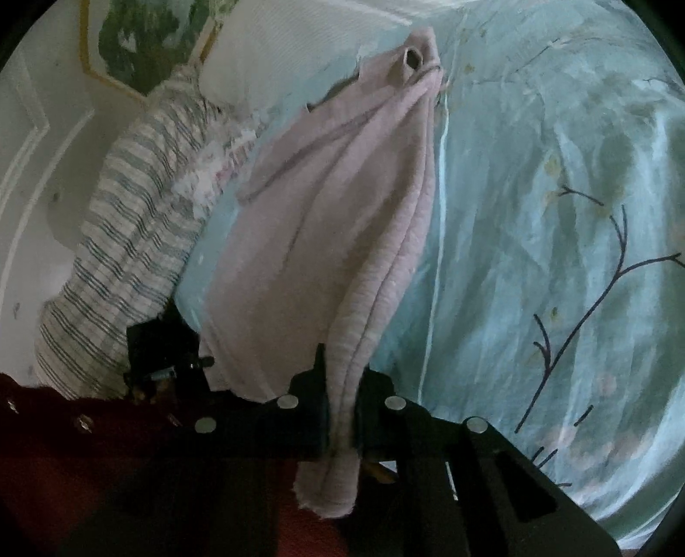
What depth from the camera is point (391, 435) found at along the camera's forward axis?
6.7 centimetres

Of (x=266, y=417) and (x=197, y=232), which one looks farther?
(x=197, y=232)

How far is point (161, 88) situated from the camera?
2.284 ft

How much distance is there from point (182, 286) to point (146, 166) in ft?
1.437

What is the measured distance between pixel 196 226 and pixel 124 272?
11.38 inches

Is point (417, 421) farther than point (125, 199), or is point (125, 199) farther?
point (125, 199)

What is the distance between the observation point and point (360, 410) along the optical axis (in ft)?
0.250

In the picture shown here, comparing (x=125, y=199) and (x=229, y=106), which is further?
(x=229, y=106)

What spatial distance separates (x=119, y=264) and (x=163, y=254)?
0.155 m

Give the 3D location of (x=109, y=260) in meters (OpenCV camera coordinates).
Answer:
(-0.653, -0.053, 0.526)

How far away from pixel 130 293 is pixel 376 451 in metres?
0.791

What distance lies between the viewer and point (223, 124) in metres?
0.833

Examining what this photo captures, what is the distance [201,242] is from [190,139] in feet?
1.501

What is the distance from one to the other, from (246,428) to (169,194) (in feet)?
3.110

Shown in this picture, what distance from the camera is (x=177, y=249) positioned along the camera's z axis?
0.706m

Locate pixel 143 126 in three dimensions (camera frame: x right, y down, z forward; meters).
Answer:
(-0.687, -0.536, 0.605)

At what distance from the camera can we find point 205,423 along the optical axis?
0.209ft

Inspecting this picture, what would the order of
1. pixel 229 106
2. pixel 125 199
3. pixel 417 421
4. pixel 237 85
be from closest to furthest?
pixel 417 421 < pixel 125 199 < pixel 237 85 < pixel 229 106

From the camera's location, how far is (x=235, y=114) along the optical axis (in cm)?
82.8

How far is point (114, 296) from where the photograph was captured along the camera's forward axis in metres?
0.531

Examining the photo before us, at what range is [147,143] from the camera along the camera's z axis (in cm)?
62.2

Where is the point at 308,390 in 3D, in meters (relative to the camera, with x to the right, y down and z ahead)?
(-0.012, 0.039, 0.085)

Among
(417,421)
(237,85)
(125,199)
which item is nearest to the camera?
(417,421)
